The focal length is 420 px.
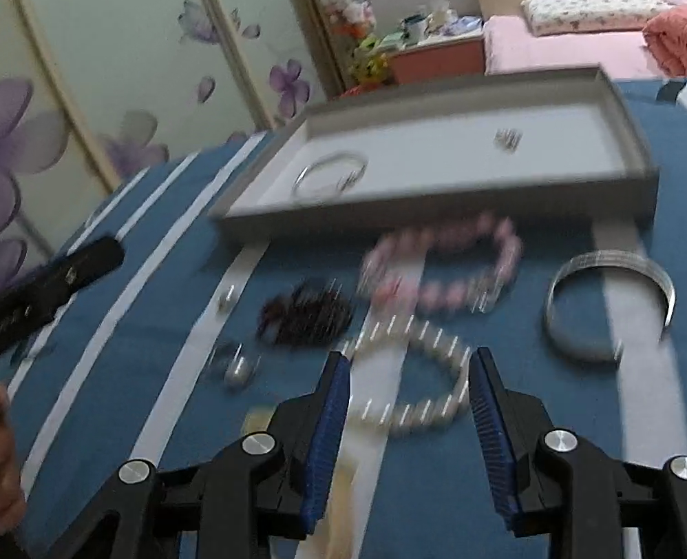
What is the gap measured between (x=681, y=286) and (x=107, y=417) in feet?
1.20

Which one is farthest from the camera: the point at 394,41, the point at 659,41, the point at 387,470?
the point at 394,41

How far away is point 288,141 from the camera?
0.44m

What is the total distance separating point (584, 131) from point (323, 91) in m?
2.11

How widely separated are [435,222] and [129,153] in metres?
1.15

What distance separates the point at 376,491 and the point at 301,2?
93.43 inches

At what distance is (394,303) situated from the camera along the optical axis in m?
0.23

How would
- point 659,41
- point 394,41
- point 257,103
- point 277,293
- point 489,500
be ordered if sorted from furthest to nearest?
point 394,41
point 257,103
point 659,41
point 277,293
point 489,500

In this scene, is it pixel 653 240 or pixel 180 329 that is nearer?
pixel 653 240

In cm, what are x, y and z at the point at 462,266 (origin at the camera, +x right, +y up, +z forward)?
(6.9, 0.7, 23.9)

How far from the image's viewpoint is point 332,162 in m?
0.40

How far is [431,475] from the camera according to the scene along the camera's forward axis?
16.1 cm

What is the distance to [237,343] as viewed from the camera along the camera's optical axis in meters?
0.26

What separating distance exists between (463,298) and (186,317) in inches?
8.04

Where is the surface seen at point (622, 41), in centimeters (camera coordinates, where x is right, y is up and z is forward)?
(101.5, 89.4, 115.0)

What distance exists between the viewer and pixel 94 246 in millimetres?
185

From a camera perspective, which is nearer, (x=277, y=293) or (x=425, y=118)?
(x=277, y=293)

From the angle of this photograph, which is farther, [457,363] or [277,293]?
[277,293]

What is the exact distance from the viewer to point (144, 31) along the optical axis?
110.2 cm

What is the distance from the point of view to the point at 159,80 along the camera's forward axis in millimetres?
1190

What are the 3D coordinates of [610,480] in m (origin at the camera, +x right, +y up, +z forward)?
(0.045, -0.037, 0.058)

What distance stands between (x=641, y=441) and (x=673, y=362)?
0.139ft

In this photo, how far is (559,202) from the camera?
0.22 meters
